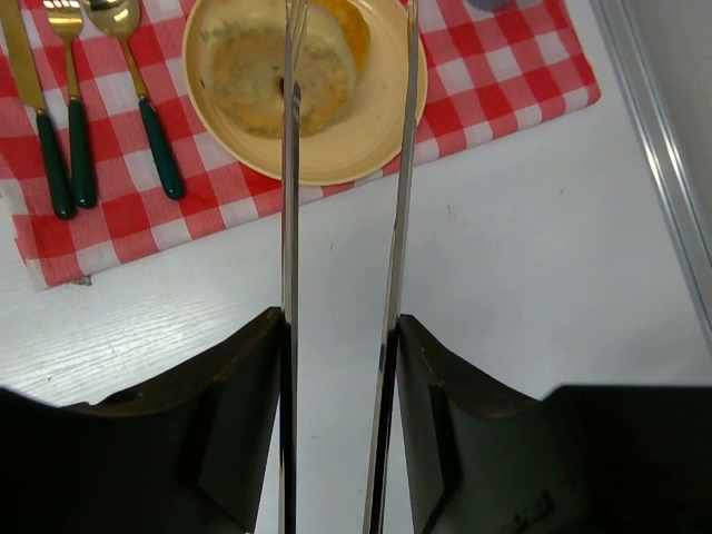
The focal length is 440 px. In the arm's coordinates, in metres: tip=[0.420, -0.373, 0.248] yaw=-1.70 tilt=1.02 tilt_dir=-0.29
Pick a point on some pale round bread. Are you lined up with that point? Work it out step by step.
Pale round bread: at (243, 30)
Where the gripper would land if lowered straight down: (283, 320)
Gap right in the image ≈ -0.040 m
Gap up in the image ≈ 0.183 m
Image right, in the arm's axes = (cos(yaw), sin(yaw)) = (cos(-1.70), sin(-1.70)) = (-0.129, -0.992)
Image up, in the arm's axes = (-sin(yaw), cos(yaw)) = (0.992, -0.129)
Move = gap right · image right + gap up · image up = -0.040 · (-0.129, -0.992) + 0.183 · (0.992, -0.129) = (0.187, 0.016) m
Goal = tip + move = (0.420, -0.373) + (0.187, 0.016) = (0.607, -0.357) m
Distance to move = √(0.187² + 0.016²) = 0.188 m
Lined up (within 0.02 m)? 0.188 ≥ 0.02, so no
